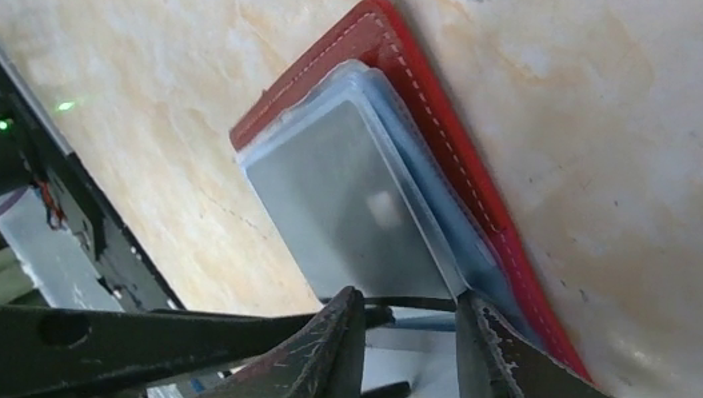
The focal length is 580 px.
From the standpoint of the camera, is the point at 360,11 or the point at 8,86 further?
the point at 8,86

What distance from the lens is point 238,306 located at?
298 millimetres

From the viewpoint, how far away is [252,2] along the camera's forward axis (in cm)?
16.8

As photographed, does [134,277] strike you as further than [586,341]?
Yes

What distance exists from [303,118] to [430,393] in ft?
0.281

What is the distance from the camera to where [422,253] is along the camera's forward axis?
14.2cm

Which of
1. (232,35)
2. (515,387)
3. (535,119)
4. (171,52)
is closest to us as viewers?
(515,387)

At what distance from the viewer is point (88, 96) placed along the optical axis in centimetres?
32.8

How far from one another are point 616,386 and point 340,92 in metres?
0.095

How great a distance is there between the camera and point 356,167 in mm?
152

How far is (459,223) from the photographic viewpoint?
0.434 feet

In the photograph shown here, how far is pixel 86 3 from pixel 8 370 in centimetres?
19.9

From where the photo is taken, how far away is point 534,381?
83 mm

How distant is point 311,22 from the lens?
15.2 centimetres

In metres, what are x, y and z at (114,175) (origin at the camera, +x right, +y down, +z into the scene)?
(-0.138, -0.013, 0.359)

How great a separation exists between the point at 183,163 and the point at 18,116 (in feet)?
0.795

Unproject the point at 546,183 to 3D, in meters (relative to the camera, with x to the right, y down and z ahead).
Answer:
(0.040, -0.003, 0.115)

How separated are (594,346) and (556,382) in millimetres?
48

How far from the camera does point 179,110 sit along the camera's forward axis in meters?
0.242

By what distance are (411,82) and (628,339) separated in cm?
7.3

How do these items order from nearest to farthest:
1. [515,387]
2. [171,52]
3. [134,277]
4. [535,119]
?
[515,387] < [535,119] < [171,52] < [134,277]

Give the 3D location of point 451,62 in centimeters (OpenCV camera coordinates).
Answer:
(2.1, -2.9, 12.1)

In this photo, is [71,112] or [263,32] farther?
[71,112]
